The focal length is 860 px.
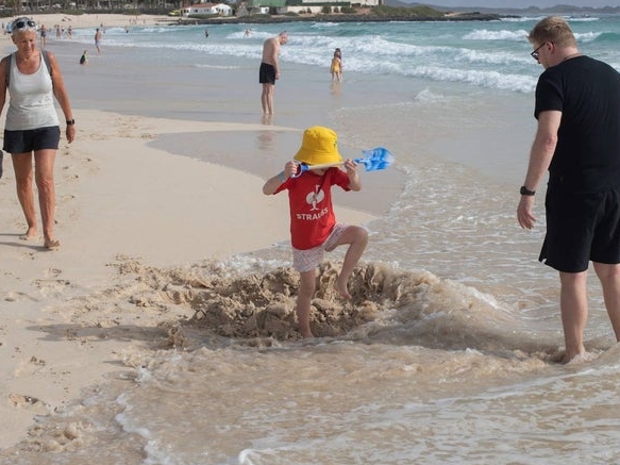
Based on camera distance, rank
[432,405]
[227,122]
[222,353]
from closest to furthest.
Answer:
1. [432,405]
2. [222,353]
3. [227,122]

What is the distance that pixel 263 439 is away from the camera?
3.77 m

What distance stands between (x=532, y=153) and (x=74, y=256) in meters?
3.77

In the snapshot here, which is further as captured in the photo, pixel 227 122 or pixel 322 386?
pixel 227 122

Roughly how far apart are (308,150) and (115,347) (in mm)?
1583

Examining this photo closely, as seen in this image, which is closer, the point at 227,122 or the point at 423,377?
the point at 423,377

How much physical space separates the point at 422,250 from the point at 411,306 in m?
1.56

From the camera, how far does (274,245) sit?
7191mm

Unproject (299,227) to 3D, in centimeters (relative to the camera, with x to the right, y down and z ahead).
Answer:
(-6, -3, 498)

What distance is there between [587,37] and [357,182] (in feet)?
156

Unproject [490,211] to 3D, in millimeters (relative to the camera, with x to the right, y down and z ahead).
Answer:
(1776, -209, 8379)

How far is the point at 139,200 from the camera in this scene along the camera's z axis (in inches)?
335

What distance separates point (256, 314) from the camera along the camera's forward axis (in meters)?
5.34

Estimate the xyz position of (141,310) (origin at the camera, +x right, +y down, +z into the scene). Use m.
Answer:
(-1.10, 0.51, 5.61)

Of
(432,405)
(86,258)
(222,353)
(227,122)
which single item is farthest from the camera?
(227,122)

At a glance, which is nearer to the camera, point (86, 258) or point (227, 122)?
point (86, 258)

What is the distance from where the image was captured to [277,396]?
4.25m

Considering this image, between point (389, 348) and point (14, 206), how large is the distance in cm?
455

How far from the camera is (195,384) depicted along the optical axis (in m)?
4.41

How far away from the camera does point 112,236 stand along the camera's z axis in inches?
284

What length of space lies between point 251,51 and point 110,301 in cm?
4327

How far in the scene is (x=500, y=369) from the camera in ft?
14.9

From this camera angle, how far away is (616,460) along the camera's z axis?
3.50m
